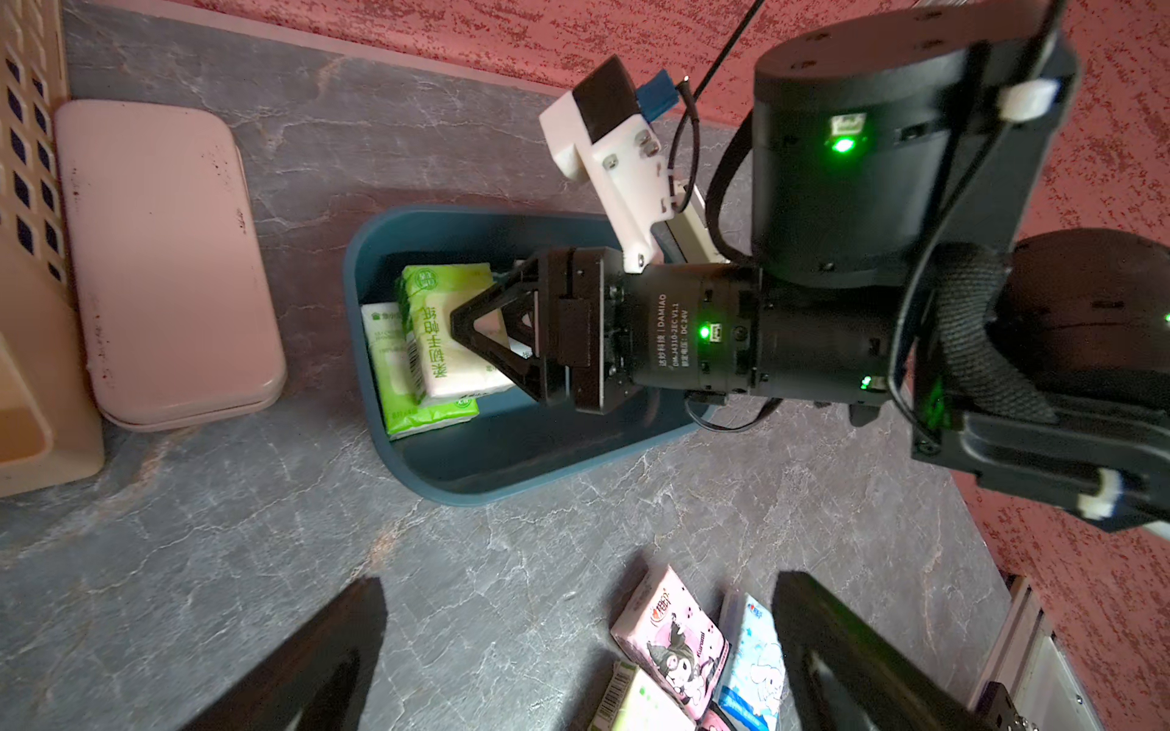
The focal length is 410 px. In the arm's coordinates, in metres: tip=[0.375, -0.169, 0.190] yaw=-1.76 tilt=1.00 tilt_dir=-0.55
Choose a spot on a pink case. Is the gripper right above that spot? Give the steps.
Pink case: at (184, 356)
Where the gripper would land: (432, 580)
Gap right in the image ≈ -0.132 m
Gap up in the image ≈ 0.092 m
Image right, in the arm's axes = (cos(yaw), sin(yaw)) = (cos(-1.76), sin(-1.76)) = (-0.188, -0.982)
Image up, in the arm's axes = (-sin(yaw), cos(yaw)) = (0.982, -0.188)
Move = gap right × image right + gap up × image up = -0.132 × (-0.188, -0.982) + 0.092 × (0.982, -0.188) = (0.115, 0.112) m
Target = tip + move = (0.375, -0.169) + (0.115, 0.112) = (0.490, -0.057) m
Distance to move = √(0.115² + 0.112²) = 0.161 m
Lined up (within 0.02 m)? 0.161 ≥ 0.02, so no
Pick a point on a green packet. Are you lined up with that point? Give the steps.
Green packet: at (408, 420)
Where the gripper would land: (432, 580)
Gap right in the image ≈ -0.030 m
Gap up in the image ≈ 0.077 m
Image right, in the arm's axes = (cos(yaw), sin(yaw)) = (cos(-1.76), sin(-1.76)) = (-0.188, -0.982)
Image up, in the arm's axes = (-sin(yaw), cos(yaw)) = (0.982, -0.188)
Move = gap right × image right + gap up × image up = -0.030 × (-0.188, -0.982) + 0.077 × (0.982, -0.188) = (0.081, 0.015) m
Target = tip + move = (0.375, -0.169) + (0.081, 0.015) = (0.456, -0.154) m
Distance to move = √(0.081² + 0.015²) = 0.082 m
Lined up (within 0.02 m)? 0.082 ≥ 0.02, so no
